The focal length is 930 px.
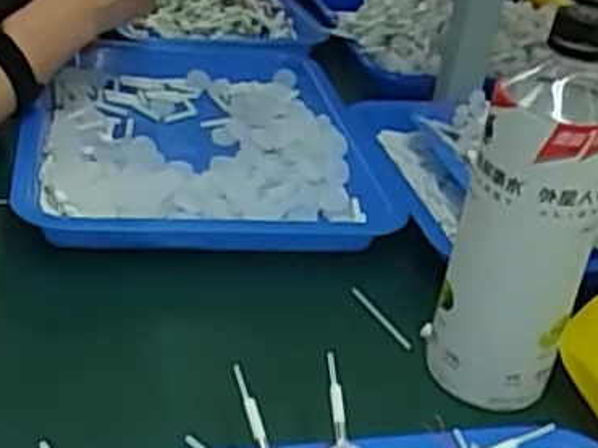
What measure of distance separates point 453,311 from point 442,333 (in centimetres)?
1.9

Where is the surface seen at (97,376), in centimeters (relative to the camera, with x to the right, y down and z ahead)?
(-12.6, 9.5, 58.0)

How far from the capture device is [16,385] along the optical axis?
1.897ft

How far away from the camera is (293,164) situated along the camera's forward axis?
70.6 centimetres

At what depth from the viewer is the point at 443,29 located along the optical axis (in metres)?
0.91

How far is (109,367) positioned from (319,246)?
0.512 ft

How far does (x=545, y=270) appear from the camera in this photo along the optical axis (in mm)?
475

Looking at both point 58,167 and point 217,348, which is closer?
point 217,348

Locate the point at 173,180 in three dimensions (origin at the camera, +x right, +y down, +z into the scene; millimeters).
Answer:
(-85, -30, 626)

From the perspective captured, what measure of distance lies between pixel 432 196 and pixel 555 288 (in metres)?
0.23

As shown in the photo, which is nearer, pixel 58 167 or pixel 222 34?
pixel 58 167

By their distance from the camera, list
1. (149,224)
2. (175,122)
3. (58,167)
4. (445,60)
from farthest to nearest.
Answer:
(445,60)
(175,122)
(58,167)
(149,224)

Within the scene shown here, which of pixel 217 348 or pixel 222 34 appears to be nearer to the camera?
pixel 217 348

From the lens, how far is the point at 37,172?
24.76 inches

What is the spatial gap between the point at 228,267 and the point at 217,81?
0.28m

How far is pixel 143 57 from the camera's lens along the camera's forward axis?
2.755 ft

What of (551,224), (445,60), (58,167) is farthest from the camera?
(445,60)

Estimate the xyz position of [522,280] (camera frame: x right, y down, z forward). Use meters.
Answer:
(0.113, 0.028, 0.479)

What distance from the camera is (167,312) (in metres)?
0.57

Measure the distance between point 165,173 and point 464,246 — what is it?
22.7 centimetres

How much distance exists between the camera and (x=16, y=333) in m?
0.57

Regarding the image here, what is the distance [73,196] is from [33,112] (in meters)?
0.10

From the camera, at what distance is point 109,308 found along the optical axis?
1.865 feet
